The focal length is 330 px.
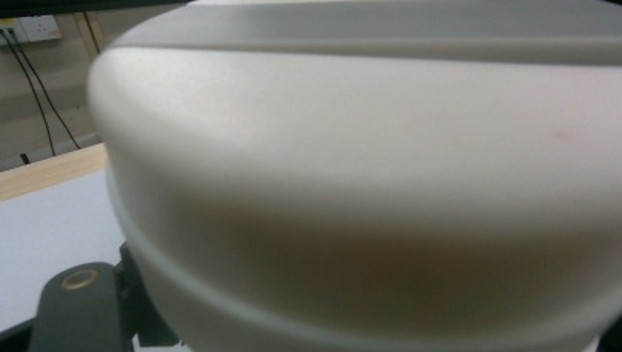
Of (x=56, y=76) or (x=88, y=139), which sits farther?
(x=88, y=139)

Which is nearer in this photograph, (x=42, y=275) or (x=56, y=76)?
(x=42, y=275)

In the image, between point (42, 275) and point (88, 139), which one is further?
point (88, 139)

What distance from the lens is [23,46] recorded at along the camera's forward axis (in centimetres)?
101.8

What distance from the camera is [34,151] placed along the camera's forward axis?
1.14 m

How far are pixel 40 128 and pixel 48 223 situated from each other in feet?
3.81

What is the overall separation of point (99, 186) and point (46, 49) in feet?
3.62

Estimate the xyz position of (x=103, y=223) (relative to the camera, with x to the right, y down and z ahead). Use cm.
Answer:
(-15.1, 3.5, 24.3)

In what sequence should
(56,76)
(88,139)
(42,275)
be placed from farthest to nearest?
(88,139)
(56,76)
(42,275)

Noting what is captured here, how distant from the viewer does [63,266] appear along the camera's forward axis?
8.33 inches

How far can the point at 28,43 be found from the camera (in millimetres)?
1024

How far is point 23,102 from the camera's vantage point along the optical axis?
1.07m

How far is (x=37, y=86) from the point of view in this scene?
1.07 meters

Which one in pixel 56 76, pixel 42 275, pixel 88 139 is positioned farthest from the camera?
pixel 88 139

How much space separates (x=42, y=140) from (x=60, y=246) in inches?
47.37

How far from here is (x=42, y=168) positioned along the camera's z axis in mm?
339

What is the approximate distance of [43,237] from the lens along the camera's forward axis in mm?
232

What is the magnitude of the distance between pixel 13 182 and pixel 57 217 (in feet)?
0.39

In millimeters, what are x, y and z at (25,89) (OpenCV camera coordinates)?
(-908, -274, 1059)

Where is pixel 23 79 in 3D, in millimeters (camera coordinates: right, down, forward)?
(-900, -304, 1045)

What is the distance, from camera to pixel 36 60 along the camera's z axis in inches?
41.35

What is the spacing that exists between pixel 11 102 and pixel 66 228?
1.15m

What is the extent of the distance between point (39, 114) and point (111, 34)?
36.3cm
